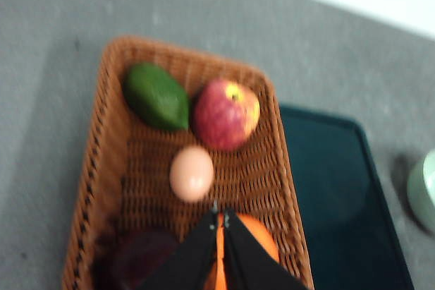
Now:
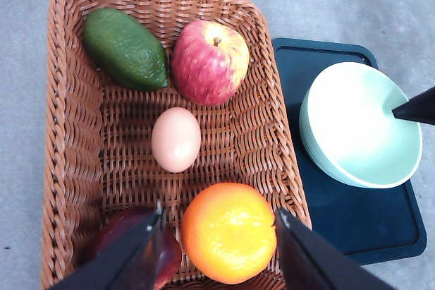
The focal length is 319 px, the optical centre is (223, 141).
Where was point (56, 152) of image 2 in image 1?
[92, 166]
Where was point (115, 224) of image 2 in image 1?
[135, 235]
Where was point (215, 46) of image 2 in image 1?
[233, 99]
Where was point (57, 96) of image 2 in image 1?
[100, 122]
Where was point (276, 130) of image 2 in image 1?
[279, 173]
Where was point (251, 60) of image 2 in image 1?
[260, 116]
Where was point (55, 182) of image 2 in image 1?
[88, 191]
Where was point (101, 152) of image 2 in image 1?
[123, 180]
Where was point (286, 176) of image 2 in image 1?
[287, 214]
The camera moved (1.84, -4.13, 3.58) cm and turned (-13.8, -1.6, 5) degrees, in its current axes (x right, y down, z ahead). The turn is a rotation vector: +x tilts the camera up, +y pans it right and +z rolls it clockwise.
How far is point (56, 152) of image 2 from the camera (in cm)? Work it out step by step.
In image 1: (92, 166)
Lens distortion: small
With the camera's turn undone = (92, 166) rotated by (13.8, 1.6, -5) degrees = (101, 100)
Shift in y = 100 - 152 = -52 px
Pixels from centre = 100 - 141 = -41 px
Depth = (focal length × move down - pixels from centre × move ahead) / shift = (319 × (-4.13) - (-41) × 3.58) / (-52) = (-1317.47 - (-146.78)) / (-52) = -1170.69 / (-52) = 22.5 cm
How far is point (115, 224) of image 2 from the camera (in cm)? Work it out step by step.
In image 1: (135, 235)
Lens distortion: small
With the camera's turn undone = (135, 235) rotated by (13.8, 1.6, -5) degrees = (153, 162)
Shift in y = 162 - 224 = -62 px
Pixels from centre = 162 - 141 = 21 px
Depth = (focal length × move down - pixels from centre × move ahead) / shift = (319 × (-4.13) - 21 × 3.58) / (-62) = (-1317.47 - 75.18) / (-62) = -1392.65 / (-62) = 22.5 cm
